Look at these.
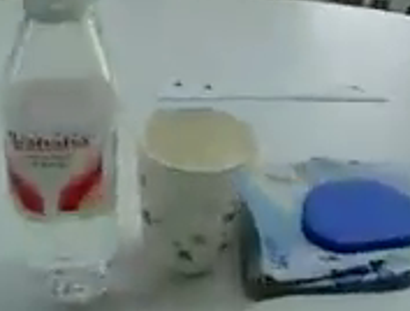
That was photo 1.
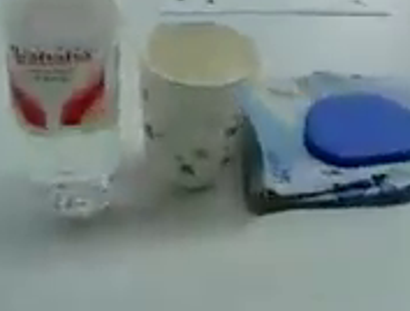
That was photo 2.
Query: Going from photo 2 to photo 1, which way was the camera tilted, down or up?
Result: up
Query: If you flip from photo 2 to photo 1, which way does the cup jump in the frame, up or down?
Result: down
